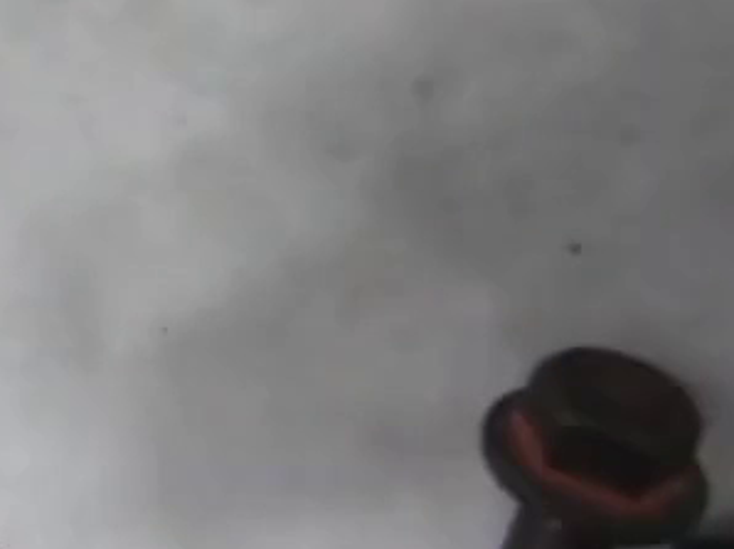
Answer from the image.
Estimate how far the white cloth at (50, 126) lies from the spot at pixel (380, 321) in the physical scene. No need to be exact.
~40 millimetres.
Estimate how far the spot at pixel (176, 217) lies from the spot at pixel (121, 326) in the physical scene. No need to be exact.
~15 millimetres.
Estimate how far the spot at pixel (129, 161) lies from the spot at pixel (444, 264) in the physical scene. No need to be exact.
~34 millimetres.
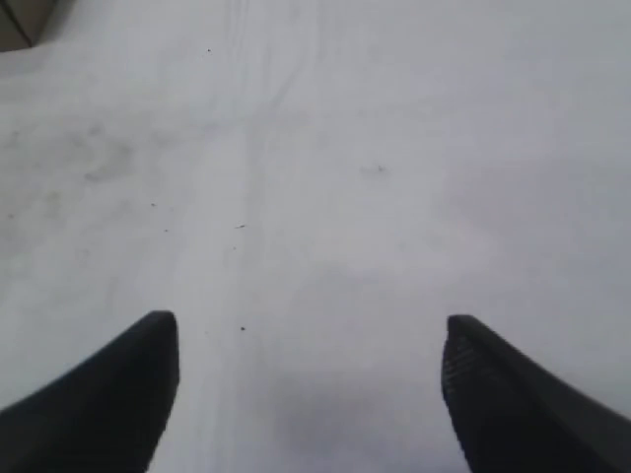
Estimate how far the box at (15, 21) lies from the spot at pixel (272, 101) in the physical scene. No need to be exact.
~195 millimetres.
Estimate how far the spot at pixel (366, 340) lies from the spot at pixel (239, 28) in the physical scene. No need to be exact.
~220 millimetres.
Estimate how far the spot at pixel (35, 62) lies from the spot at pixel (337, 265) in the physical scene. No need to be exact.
~257 millimetres.
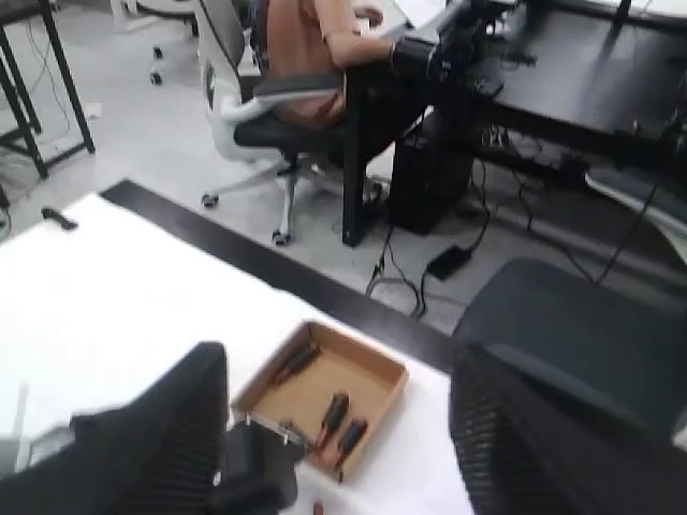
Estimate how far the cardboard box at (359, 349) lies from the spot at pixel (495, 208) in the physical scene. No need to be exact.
~1532 millimetres.
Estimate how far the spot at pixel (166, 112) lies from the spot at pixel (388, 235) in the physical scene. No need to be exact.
~1395 millimetres.
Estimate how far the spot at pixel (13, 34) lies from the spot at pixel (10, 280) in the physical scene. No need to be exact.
~3203 millimetres.
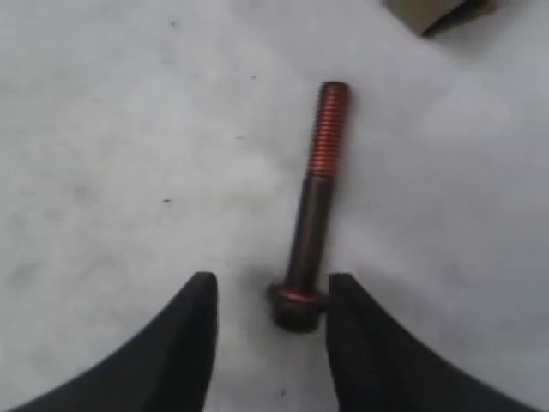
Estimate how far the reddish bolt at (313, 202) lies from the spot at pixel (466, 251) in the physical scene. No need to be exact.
~50 millimetres.
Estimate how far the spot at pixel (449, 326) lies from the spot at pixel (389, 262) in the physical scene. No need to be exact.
~28 millimetres.
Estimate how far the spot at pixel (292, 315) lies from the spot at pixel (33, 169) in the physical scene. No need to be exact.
~97 millimetres.
